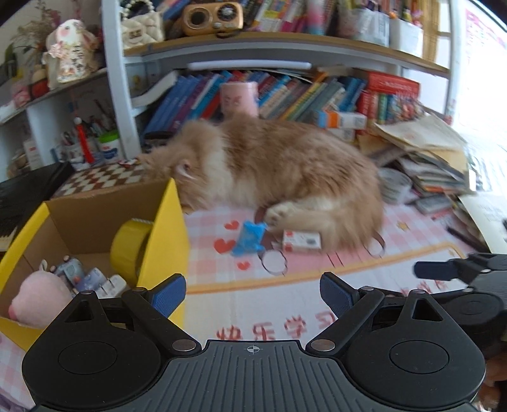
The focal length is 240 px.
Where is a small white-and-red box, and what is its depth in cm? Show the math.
Pixel: (301, 241)
Edge pixels: (281, 241), (321, 243)
Apparent span = √((321 - 281)² + (243 - 241)²) = 40 px
Physical span ≈ 5.8 cm
Depth = focal length · physical span / apparent span = 240 · 5.8 / 40 = 34.8 cm
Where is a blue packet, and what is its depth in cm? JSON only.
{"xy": [249, 238], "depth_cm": 32.8}
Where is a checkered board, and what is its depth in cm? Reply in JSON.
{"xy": [105, 177], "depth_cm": 46.9}
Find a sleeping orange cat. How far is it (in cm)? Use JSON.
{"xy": [279, 168], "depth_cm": 37.8}
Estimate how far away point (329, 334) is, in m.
0.06
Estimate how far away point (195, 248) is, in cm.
35.2
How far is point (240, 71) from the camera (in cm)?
53.0
